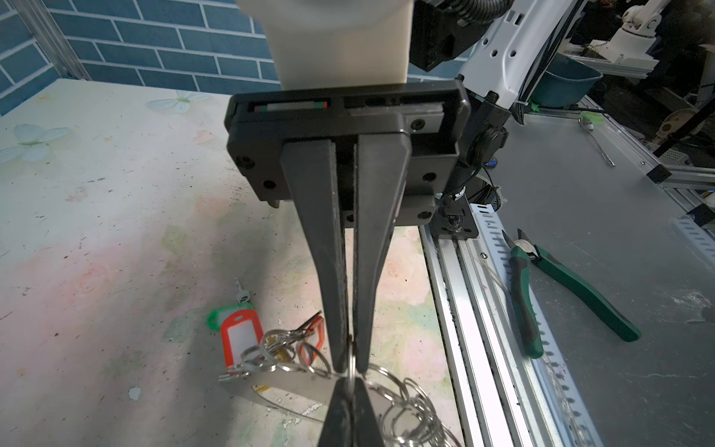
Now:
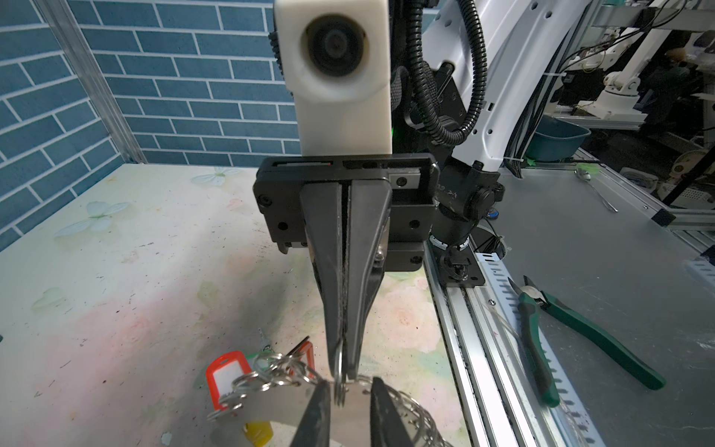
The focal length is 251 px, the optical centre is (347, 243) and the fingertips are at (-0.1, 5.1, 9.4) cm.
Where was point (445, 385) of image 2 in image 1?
[432, 337]
